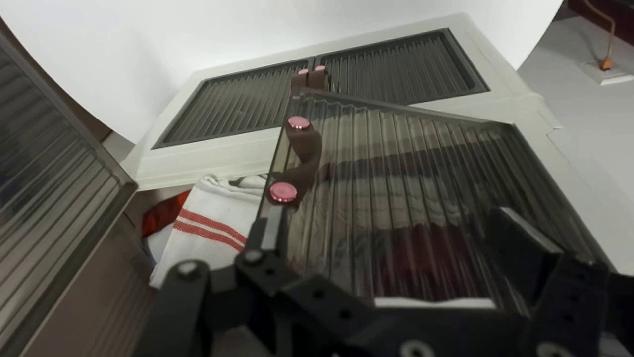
Prompt: depth check: the surface at (529,329) vs the surface at (39,106), which is farther
Response: the surface at (39,106)

Prompt: Where along the depth axis is the surface at (193,296), counting from the camera, in millimeters?
Response: 96 mm

Prompt: In this picture, how far from the camera is the surface at (616,250), in millimeters?
Response: 199 mm

Prompt: camera to the surface at (300,286) distance pls
Report lengths in millimeters.
Response: 95 mm

Prompt: Compare the surface at (35,88) with the surface at (599,173): which one is closer to the camera?
Response: the surface at (599,173)

Prompt: distance the surface at (616,250) and the surface at (529,329)
Report lengths in millimeters.
Response: 169 mm

